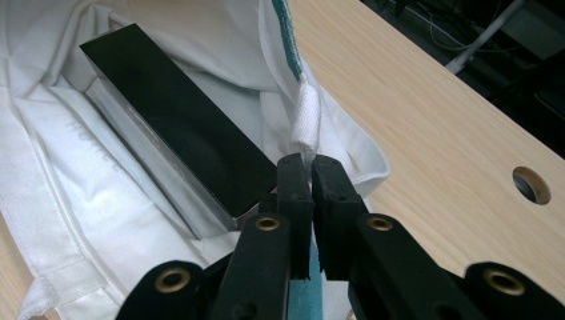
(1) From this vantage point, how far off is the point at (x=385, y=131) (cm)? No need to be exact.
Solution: 33 cm
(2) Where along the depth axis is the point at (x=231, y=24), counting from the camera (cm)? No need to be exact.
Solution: 26 cm
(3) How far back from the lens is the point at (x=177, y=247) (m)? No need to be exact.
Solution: 0.19 m
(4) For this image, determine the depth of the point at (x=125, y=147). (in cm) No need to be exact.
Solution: 24 cm
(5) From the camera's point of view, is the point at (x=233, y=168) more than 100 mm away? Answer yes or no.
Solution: yes
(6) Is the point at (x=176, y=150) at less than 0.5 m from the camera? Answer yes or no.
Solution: yes
